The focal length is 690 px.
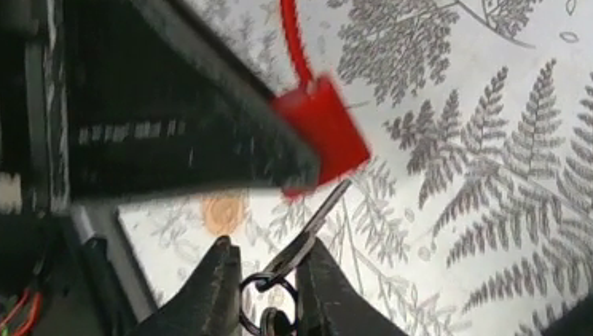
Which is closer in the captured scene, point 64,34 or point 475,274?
point 64,34

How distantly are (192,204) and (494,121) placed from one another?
0.522ft

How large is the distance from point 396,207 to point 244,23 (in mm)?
137

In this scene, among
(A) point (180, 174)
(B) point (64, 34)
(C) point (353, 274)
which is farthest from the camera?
(C) point (353, 274)

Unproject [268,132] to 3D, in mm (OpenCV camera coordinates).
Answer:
(-9, -11, 213)

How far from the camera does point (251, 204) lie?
325 millimetres

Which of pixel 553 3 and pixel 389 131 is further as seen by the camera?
pixel 389 131

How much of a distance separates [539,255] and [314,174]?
0.084 m

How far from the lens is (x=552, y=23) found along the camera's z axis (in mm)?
255

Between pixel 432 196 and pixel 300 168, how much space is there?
7.2cm

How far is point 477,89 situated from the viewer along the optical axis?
0.879 ft

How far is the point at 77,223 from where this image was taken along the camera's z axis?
40.7 cm

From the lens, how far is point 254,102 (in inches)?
8.16

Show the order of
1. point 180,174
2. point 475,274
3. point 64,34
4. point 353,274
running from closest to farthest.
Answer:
point 64,34, point 180,174, point 475,274, point 353,274

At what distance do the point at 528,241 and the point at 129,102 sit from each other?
144 millimetres

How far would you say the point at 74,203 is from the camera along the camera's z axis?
0.645 ft

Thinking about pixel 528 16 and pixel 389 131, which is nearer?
pixel 528 16

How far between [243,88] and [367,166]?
0.327ft

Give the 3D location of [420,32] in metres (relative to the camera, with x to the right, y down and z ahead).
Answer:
(0.051, -0.057, 0.290)

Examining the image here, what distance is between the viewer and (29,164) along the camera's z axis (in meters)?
0.188

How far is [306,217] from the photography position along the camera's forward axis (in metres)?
0.304

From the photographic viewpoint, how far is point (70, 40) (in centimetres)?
17.9

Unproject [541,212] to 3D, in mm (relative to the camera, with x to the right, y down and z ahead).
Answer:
(85, 16, 243)
